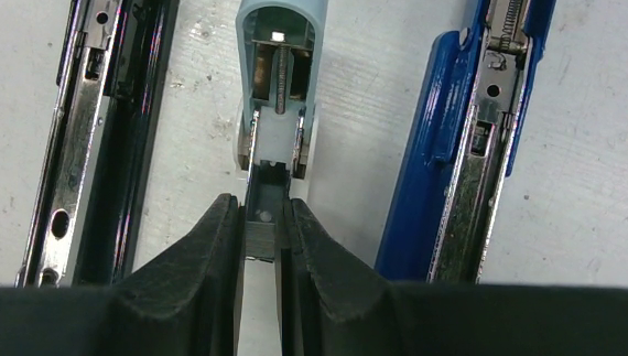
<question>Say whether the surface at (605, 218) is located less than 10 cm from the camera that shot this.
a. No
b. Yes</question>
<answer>a. No</answer>
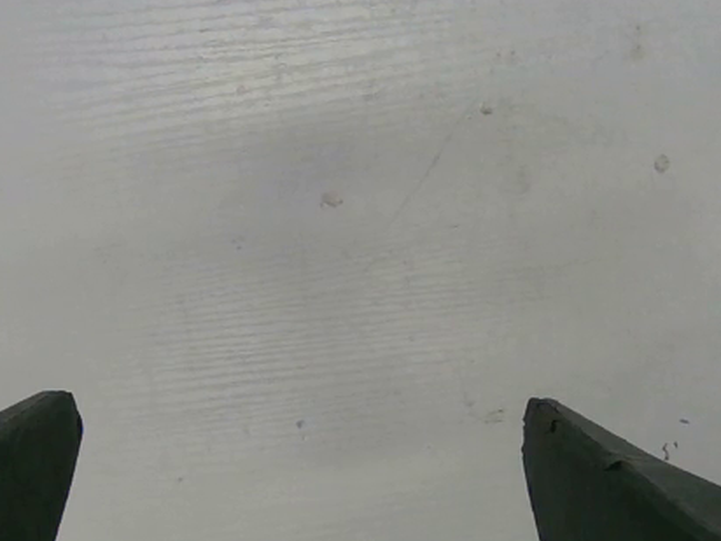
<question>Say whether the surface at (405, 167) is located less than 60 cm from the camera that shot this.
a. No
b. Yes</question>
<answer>b. Yes</answer>
